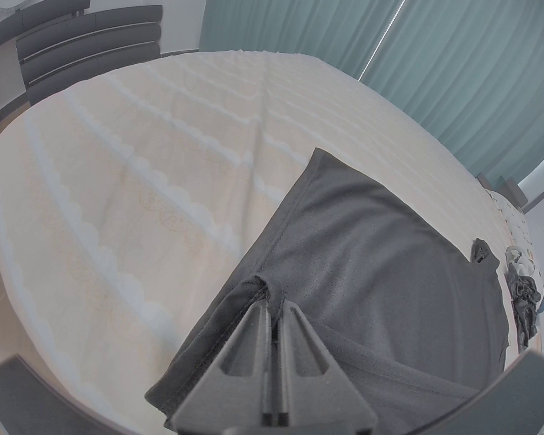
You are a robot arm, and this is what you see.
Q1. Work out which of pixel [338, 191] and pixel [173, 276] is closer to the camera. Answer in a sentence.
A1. The closer one is pixel [173, 276].

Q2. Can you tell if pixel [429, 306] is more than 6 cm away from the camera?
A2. Yes

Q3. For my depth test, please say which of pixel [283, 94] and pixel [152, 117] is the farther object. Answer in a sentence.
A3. That would be pixel [283, 94].

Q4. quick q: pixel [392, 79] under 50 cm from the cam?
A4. No

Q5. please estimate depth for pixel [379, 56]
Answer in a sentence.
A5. It's about 92.7 cm away.

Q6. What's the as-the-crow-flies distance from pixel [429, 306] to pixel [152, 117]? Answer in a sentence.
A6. It comes to 39.7 cm.

